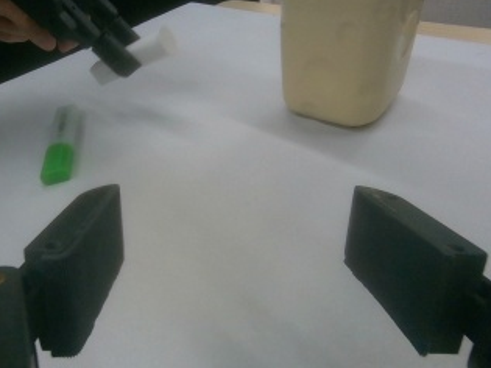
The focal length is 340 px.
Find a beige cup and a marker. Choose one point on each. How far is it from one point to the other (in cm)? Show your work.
Beige cup: pixel (348, 31), depth ≈ 22.5 cm
Marker: pixel (60, 152), depth ≈ 30.0 cm
Difference across the image ≈ 23.5 cm
Depth difference = 30.0 - 22.5 = 7.5 cm
Distance = sqrt(difference across the image^2 + depth difference^2) = sqrt(23.5^2 + 7.5^2) = 24.7 cm
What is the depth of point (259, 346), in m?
0.164
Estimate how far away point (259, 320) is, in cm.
17.4
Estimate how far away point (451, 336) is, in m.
0.071
